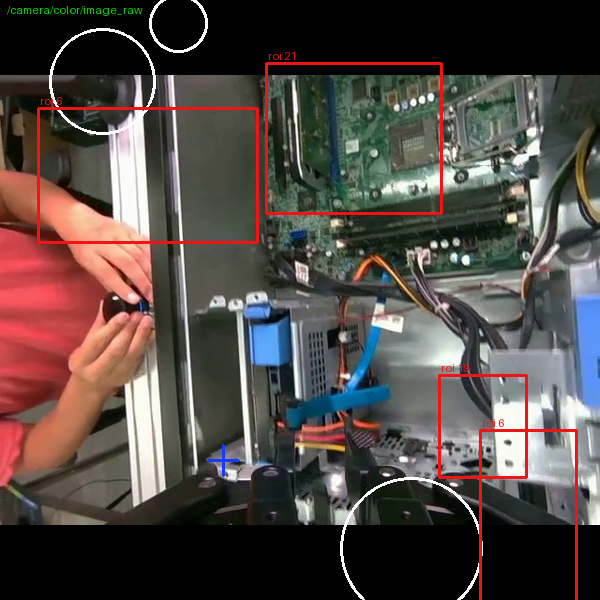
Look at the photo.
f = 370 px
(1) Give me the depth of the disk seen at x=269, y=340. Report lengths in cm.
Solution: 24.6
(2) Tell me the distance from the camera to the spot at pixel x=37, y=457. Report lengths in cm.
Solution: 61.2
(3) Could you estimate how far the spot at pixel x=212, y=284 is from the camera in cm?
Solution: 30.7
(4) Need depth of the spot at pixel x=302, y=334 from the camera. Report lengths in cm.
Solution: 25.8
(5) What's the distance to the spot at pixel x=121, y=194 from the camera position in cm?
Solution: 56.2
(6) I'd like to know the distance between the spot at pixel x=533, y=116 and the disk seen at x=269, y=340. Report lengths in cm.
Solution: 25.1
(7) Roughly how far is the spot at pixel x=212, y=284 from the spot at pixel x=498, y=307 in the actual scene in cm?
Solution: 24.3
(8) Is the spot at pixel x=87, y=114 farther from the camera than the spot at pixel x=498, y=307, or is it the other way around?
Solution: spot at pixel x=87, y=114
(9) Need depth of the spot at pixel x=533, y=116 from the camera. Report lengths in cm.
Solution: 26.8
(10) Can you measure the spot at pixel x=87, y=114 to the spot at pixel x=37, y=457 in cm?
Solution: 169.9
